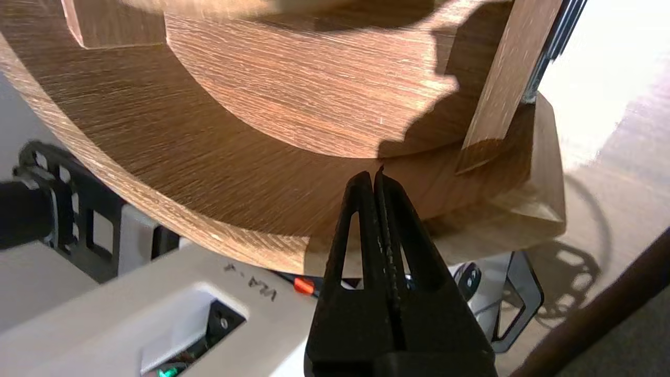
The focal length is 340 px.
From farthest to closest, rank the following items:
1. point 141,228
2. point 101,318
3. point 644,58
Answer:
point 644,58, point 141,228, point 101,318

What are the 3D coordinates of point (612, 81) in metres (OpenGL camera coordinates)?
(0.465, 0.183, -0.564)

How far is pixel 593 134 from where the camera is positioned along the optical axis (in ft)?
1.98

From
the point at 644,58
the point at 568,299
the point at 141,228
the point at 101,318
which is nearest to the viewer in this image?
the point at 101,318

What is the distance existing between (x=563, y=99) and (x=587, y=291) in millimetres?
400

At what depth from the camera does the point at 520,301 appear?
0.55m

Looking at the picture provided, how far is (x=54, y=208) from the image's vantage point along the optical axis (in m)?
0.44

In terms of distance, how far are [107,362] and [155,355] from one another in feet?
0.24

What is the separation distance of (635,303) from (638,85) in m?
0.42

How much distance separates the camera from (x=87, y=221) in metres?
0.45

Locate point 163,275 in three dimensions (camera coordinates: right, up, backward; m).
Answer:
(-0.157, -0.077, -0.304)

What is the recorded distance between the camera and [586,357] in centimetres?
61.9

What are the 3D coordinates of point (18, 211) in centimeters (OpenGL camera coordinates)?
(-38.6, -2.6, -40.7)

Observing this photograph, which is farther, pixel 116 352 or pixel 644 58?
pixel 644 58

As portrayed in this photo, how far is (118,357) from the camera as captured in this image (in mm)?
258

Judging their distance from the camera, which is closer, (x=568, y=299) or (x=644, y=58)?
(x=644, y=58)

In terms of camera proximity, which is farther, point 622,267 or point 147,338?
point 622,267

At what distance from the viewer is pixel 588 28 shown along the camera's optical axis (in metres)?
0.55

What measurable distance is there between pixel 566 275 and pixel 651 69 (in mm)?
406

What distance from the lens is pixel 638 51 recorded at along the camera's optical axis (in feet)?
1.75

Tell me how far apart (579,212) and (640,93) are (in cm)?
22.8

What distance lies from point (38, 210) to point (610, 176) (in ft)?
2.94

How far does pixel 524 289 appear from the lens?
1.670ft
